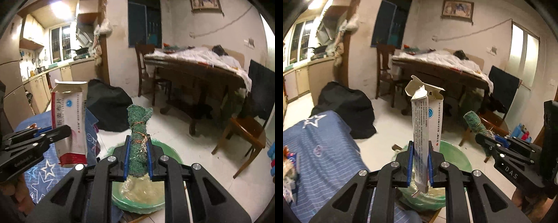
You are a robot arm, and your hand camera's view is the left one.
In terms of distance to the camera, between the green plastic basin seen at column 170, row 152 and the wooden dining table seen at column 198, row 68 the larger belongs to the wooden dining table.
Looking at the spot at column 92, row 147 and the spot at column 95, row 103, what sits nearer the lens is the spot at column 92, row 147.
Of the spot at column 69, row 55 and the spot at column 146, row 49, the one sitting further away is the spot at column 69, row 55.
